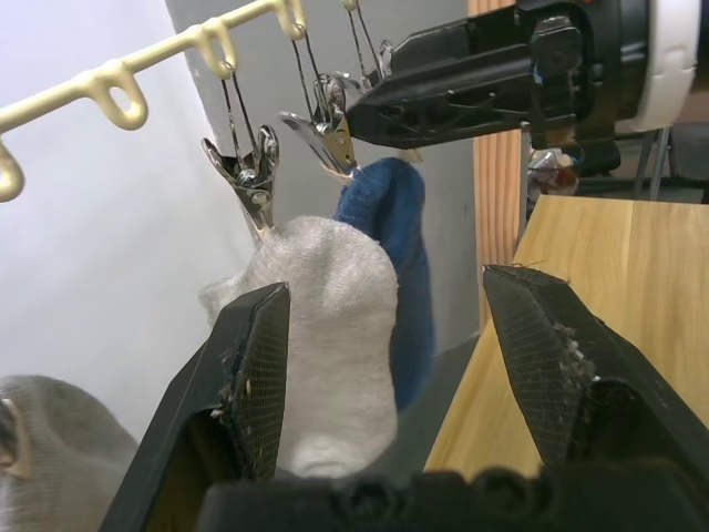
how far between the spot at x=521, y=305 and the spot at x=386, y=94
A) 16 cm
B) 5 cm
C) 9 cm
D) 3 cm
C
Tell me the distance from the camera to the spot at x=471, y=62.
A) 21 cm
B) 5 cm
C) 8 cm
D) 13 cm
D
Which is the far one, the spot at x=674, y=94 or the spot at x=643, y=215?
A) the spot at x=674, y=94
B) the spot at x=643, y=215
B
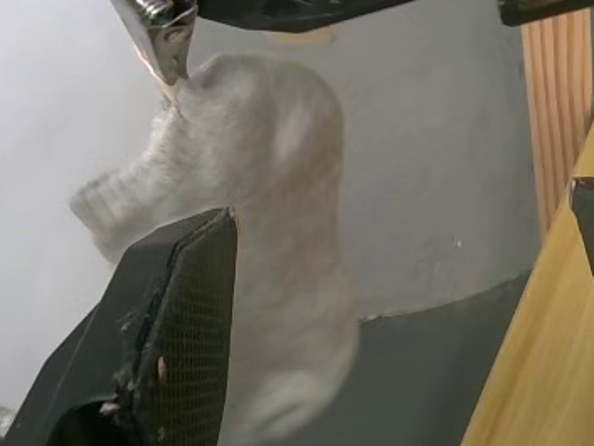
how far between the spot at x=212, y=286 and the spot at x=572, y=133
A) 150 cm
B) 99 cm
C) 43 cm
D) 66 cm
C
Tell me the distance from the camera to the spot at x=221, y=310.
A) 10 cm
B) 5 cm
A
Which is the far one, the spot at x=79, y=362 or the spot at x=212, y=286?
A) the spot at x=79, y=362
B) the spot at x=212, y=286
B
